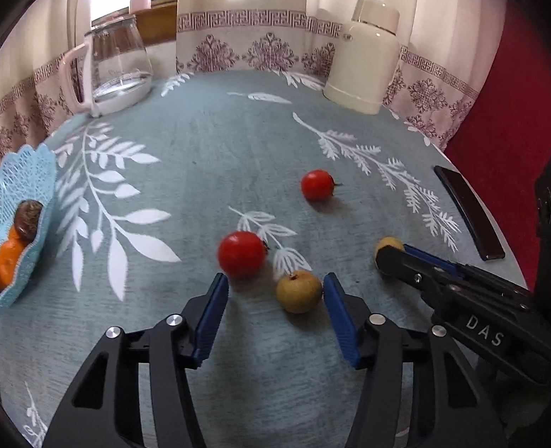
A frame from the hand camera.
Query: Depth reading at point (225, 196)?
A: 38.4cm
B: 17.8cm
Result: B
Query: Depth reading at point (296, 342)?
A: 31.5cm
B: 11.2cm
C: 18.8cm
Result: B
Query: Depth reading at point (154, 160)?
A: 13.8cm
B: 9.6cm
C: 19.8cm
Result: C
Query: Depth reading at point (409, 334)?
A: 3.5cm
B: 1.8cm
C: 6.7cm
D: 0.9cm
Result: C
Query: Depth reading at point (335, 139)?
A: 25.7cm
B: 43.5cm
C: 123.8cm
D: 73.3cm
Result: A
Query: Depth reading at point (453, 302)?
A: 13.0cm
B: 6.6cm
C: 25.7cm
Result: B
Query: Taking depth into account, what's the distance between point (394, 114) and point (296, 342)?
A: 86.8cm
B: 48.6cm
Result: B
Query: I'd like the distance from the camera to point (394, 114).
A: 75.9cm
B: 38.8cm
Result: B
